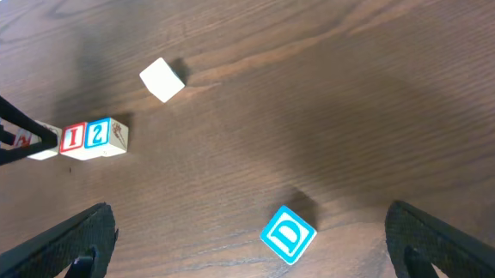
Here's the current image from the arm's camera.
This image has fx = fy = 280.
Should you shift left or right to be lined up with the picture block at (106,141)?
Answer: Left
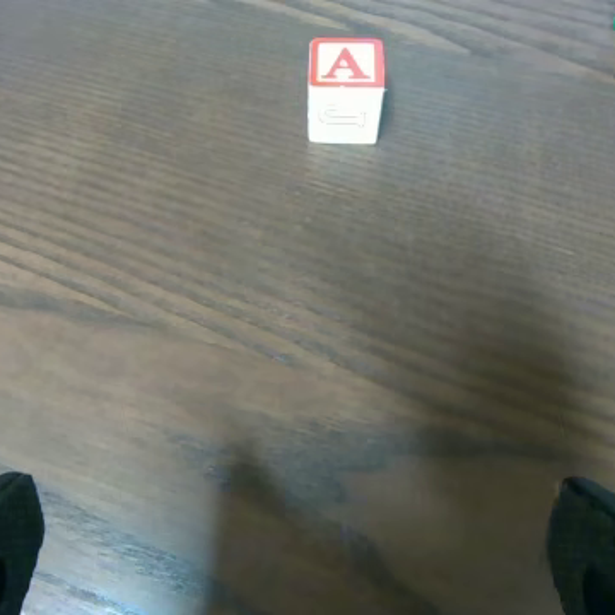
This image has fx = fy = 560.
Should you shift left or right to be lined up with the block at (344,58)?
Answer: Right
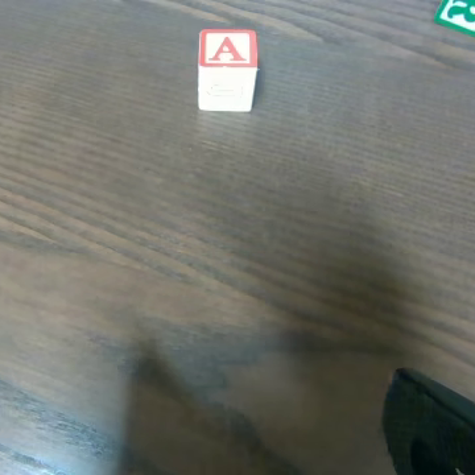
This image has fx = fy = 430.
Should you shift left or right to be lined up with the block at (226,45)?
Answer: Right
